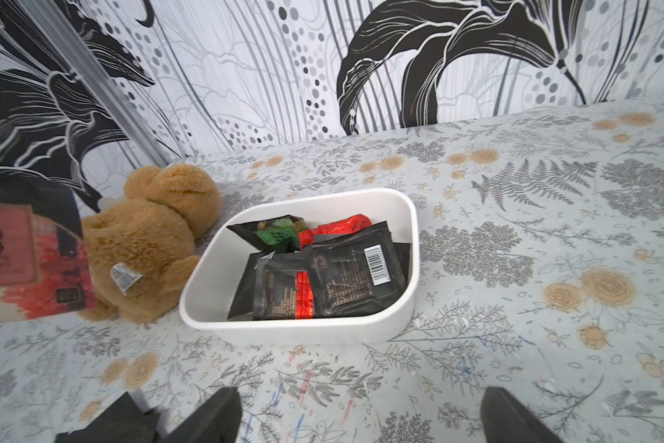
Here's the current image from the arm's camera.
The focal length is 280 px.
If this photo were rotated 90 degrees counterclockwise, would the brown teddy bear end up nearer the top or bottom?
Bottom.

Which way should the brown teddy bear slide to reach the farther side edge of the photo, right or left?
Right.

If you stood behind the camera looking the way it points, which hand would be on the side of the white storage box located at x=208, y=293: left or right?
Left.

